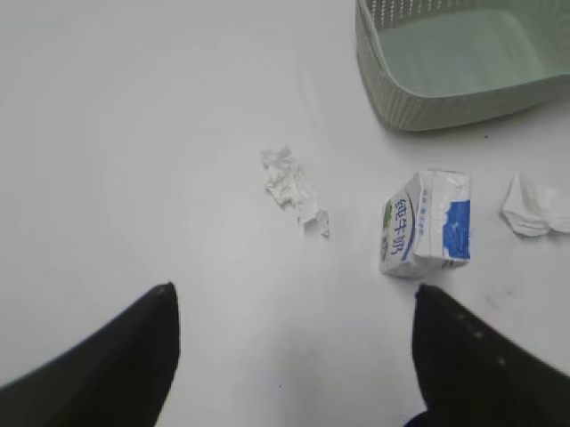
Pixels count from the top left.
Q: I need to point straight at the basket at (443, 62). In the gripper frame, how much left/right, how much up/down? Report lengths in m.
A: right by 0.157 m; up by 0.047 m
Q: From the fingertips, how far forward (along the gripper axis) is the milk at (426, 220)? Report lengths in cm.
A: 18.1 cm
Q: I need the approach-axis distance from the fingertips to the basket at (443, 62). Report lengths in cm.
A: 37.6 cm
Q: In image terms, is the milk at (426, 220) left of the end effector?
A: no
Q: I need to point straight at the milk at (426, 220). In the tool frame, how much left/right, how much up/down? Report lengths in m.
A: right by 0.093 m; down by 0.047 m
